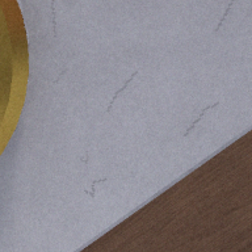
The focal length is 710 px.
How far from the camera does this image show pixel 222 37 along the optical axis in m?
0.218

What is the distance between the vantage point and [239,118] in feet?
0.735

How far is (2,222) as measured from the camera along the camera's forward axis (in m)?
0.221

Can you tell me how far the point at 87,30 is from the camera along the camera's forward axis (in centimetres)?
21.2

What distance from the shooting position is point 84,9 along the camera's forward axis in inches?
8.28

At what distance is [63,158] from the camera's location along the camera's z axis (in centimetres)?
21.9
